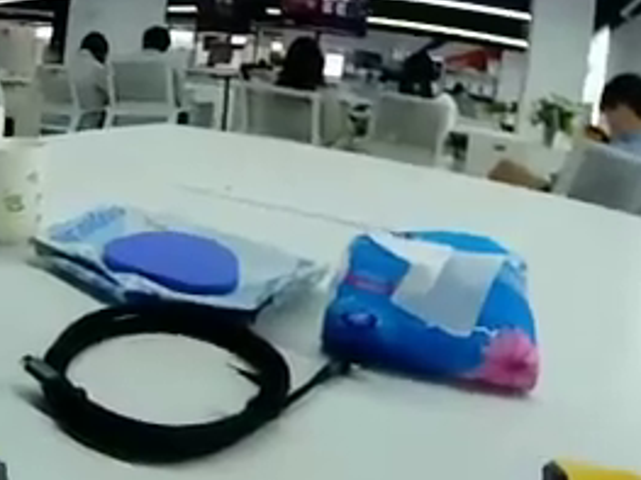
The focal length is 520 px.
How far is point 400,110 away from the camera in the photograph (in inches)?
129.76

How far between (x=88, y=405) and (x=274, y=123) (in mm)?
3026

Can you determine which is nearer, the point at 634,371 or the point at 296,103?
the point at 634,371

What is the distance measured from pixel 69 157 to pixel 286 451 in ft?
2.387

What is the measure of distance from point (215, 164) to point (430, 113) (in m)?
2.617

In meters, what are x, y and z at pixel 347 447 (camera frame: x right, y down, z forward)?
(0.015, 0.100, 0.236)

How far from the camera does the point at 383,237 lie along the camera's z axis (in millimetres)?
331

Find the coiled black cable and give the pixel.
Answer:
(162, 378)

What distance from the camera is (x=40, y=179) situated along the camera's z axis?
1.303 feet

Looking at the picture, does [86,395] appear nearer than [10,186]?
Yes

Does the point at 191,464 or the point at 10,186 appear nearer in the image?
the point at 191,464

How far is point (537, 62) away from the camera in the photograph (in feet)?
16.954

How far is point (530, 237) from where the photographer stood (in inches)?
27.35

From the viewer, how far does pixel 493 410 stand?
0.281 meters

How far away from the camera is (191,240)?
42.0 cm

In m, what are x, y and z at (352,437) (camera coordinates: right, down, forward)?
(0.017, 0.098, 0.244)

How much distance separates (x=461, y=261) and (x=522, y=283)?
4.4 centimetres

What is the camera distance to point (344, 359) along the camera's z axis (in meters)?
0.309
